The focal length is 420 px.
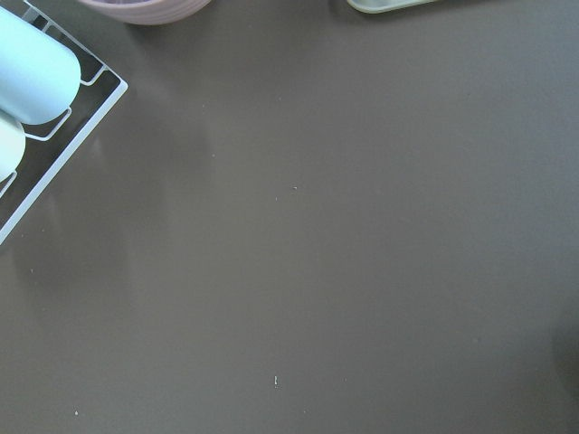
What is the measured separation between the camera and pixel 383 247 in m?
0.411

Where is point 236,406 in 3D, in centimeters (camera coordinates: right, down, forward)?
(-5.2, 18.3, 41.1)

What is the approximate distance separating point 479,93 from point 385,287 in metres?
0.211

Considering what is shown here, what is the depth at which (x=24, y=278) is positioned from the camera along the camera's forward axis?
1.393 ft

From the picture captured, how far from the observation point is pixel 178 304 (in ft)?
1.369

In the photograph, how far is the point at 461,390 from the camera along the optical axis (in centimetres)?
40.1

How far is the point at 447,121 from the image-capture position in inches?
16.26

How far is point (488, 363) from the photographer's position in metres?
0.402

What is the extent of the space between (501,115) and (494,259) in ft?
0.462

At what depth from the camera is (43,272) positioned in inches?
16.70

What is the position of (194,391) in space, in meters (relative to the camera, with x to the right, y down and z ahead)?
(-0.093, 0.169, 0.413)

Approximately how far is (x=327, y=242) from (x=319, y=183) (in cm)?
6.0

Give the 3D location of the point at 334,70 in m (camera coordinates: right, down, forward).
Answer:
(0.044, -0.149, 0.419)

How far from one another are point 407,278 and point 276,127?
0.197 meters

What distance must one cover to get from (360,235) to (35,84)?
30.3 cm

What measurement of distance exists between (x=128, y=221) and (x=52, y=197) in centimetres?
8.1

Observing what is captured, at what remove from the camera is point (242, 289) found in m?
0.415

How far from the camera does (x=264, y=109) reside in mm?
421
